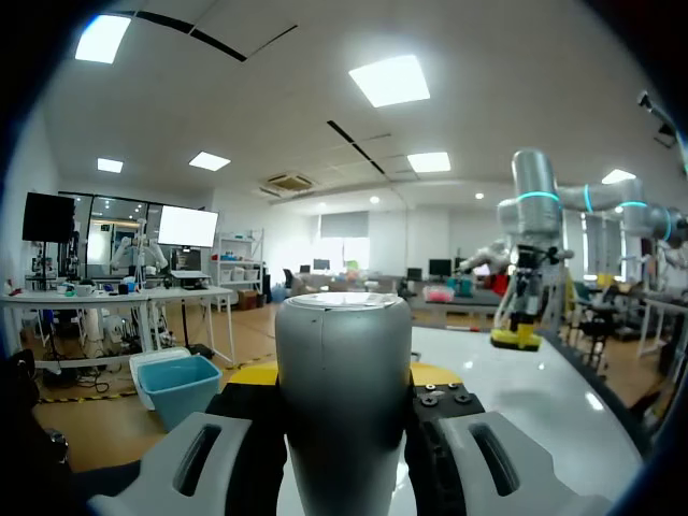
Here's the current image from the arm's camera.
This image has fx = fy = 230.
Operator: For this image, determine the depth of the inspection probe at <344, 356>. In m, please.
Robot: The distance between the lens and the inspection probe at <344, 356> is 0.07 meters.
Operator: For this image, determine the depth of the spot at pixel <526, 391>. In m, please.
Robot: The distance between the lens and the spot at pixel <526, 391> is 0.30 meters.
Operator: For this image, determine the depth of the spot at pixel <495, 167>. In m, please.
Robot: The distance between the lens and the spot at pixel <495, 167> is 2.88 meters.
Operator: For this image, determine the depth of the spot at pixel <267, 326>. In m, please.
Robot: The distance between the lens and the spot at pixel <267, 326> is 3.25 meters.
Operator: For this image, determine the depth of the spot at pixel <239, 148>. In m, please.
Robot: The distance between the lens and the spot at pixel <239, 148> is 2.72 meters.
Operator: For this image, determine the depth of the spot at pixel <447, 134>. In m, please.
Robot: The distance between the lens and the spot at pixel <447, 134> is 2.34 meters.
